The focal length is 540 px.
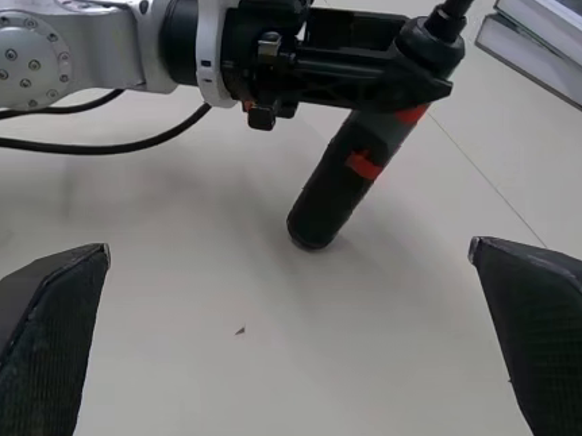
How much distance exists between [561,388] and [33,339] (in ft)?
0.238

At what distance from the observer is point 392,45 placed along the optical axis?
0.816 ft

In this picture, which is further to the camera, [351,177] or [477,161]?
[477,161]

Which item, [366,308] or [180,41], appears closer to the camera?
[180,41]

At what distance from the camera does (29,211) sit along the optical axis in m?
0.326

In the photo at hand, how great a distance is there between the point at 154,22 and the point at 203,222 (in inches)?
5.23

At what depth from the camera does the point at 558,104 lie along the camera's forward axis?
0.523 metres

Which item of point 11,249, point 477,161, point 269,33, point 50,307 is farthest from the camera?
point 477,161

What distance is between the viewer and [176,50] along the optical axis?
26.2cm

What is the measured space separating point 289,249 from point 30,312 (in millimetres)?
277

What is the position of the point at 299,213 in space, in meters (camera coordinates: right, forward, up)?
(0.005, 0.327, 0.002)

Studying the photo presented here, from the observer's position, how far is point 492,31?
556 mm

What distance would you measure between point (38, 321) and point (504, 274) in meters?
0.076

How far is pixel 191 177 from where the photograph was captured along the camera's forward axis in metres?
0.365

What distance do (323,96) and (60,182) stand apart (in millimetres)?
196

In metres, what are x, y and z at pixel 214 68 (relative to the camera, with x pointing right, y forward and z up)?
(-0.037, 0.251, 0.071)

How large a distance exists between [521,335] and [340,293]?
23.8cm

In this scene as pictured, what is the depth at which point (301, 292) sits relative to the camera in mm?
322

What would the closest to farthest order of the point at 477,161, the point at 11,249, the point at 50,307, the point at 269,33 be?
the point at 50,307 → the point at 269,33 → the point at 11,249 → the point at 477,161

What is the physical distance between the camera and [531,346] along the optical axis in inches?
3.41

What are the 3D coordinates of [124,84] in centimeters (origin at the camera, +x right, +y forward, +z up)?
(-8.9, 27.6, 7.1)

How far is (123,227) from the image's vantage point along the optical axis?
1.079 feet

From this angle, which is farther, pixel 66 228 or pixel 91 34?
pixel 66 228
